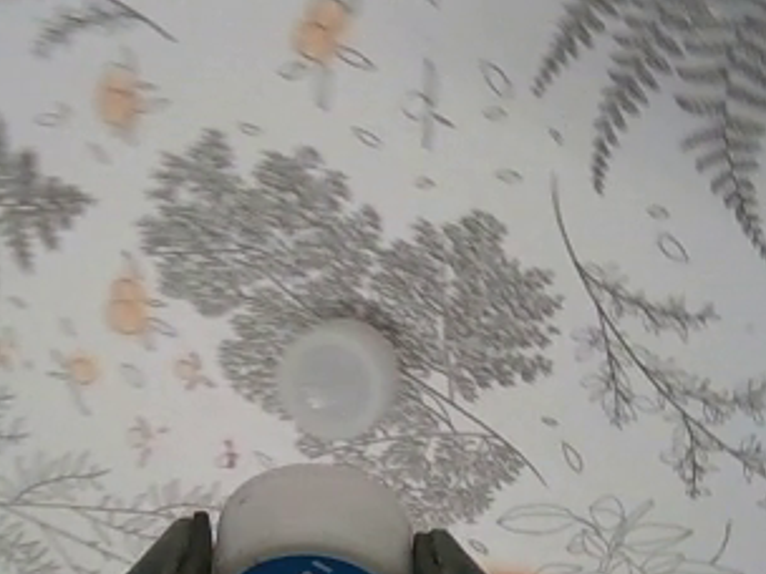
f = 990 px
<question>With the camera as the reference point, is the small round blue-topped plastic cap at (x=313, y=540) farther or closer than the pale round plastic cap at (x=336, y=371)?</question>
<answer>closer</answer>
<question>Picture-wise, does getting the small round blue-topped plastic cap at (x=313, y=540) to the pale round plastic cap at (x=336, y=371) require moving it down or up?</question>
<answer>up</answer>
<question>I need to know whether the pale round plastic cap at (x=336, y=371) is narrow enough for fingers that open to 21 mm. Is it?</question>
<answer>no</answer>
